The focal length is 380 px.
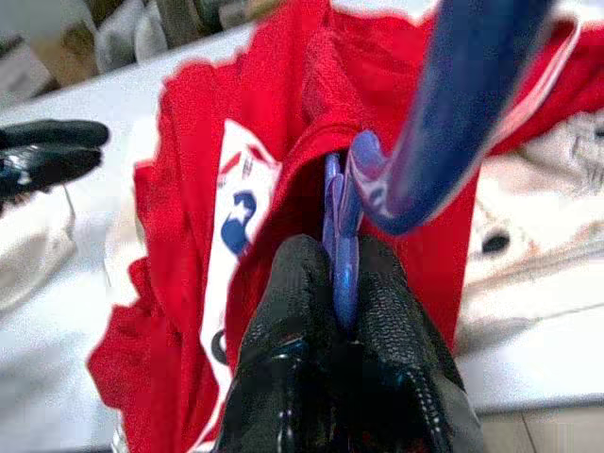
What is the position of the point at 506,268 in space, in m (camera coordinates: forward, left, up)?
(0.229, -0.122, -0.026)

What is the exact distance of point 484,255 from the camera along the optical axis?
0.237 meters

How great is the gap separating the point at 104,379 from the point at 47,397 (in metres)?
0.100

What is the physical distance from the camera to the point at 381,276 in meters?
0.070

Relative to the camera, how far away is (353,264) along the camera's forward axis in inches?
2.55

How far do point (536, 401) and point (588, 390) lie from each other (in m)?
0.025

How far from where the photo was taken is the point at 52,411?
0.281 meters

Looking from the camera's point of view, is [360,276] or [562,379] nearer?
[360,276]

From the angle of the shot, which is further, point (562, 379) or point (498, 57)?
point (562, 379)

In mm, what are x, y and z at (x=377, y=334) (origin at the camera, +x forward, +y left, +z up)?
(60, -12, -17)

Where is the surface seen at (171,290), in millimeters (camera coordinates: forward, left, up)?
(255, 86, -44)

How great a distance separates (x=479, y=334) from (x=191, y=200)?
209 millimetres

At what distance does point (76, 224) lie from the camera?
442 mm

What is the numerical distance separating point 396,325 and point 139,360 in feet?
0.715

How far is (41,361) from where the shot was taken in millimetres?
315

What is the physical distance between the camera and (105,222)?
1.395 feet

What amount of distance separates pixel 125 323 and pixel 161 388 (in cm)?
6.7

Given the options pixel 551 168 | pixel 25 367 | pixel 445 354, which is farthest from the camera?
pixel 25 367

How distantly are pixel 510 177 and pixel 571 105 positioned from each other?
5.6cm

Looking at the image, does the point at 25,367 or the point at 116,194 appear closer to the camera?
the point at 25,367

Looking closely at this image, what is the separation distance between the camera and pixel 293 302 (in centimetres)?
6.4

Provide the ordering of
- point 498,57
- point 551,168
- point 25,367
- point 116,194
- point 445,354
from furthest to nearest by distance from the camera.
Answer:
1. point 116,194
2. point 25,367
3. point 551,168
4. point 445,354
5. point 498,57

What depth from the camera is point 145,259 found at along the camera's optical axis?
30.6cm
